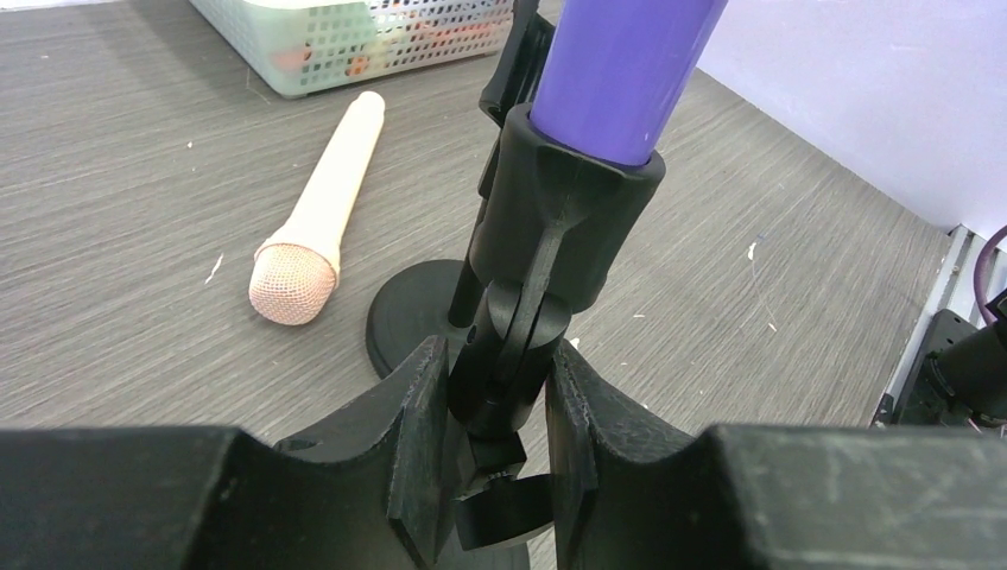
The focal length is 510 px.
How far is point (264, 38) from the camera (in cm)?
38.1
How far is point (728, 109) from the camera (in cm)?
65.5
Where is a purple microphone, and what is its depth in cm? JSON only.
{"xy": [627, 42], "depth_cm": 10.6}
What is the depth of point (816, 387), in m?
0.40
